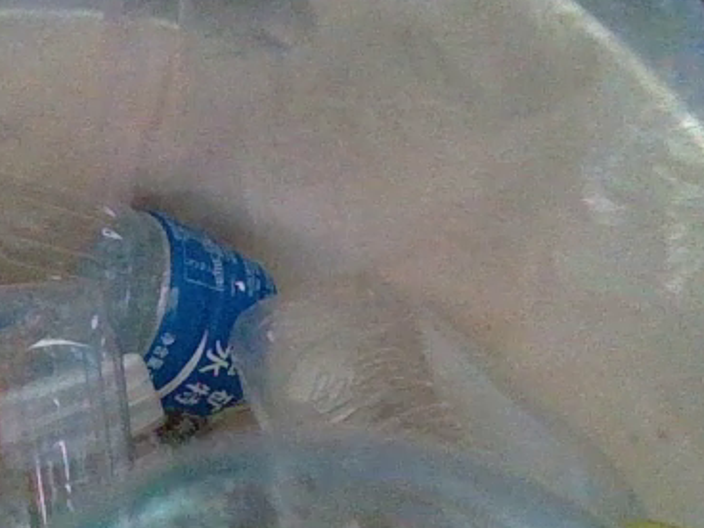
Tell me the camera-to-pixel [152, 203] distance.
9.1 in.
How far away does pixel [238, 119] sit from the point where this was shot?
7.7 in.
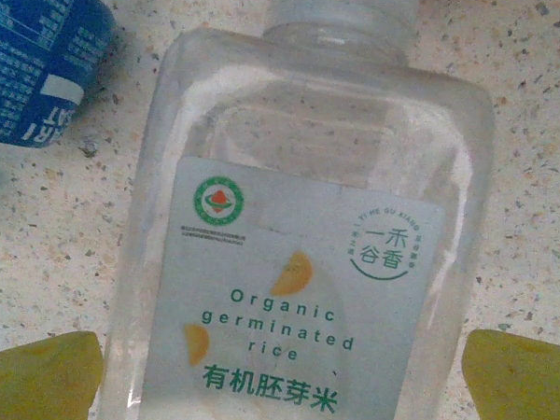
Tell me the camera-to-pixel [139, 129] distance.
5.2 in.
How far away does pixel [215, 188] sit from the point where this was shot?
3.2 in.
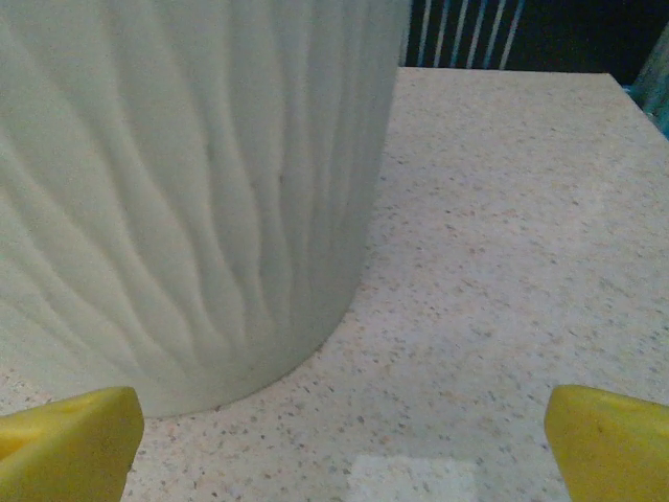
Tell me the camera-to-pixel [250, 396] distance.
8.0 in.
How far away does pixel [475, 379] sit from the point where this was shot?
8.3 in.
